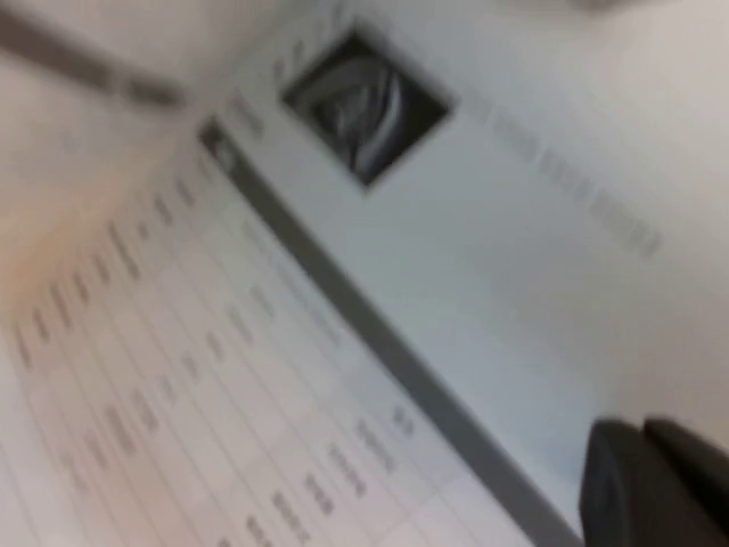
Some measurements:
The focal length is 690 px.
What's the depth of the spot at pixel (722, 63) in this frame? 151mm
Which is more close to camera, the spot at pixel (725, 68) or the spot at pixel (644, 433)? The spot at pixel (644, 433)
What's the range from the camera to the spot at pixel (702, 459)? 100mm
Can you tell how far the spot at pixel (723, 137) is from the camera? 148mm
